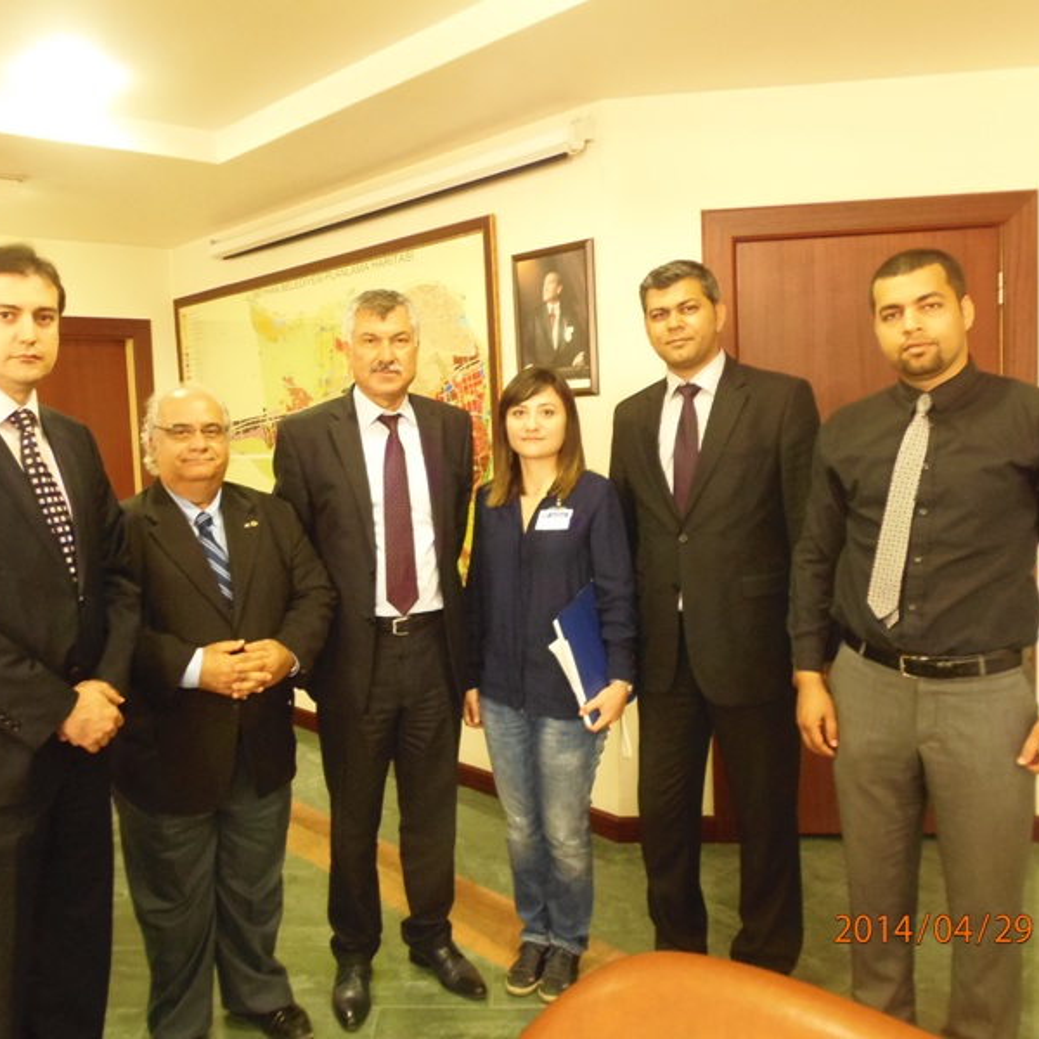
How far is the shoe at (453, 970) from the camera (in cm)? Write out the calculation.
Opposite edges: (414, 944), (485, 1000)
Physical size parallel to the image plane ≈ 23.6 cm
Size in pixels = √((485 - 414)² + (1000 - 944)²) = 90 px
Focal length ≈ 960 px
Distance from the camera = focal length × physical size / size in pixels = 960 × 23.6 / 90 = 251.7 cm
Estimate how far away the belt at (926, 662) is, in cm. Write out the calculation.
Opposite edges: (842, 643), (1028, 660)
Physical size parallel to the image plane ≈ 39.8 cm
Size in pixels = √((1028 - 842)² + (660 - 643)²) = 187 px
Distance from the camera = focal length × physical size / size in pixels = 960 × 39.8 / 187 = 204.3 cm
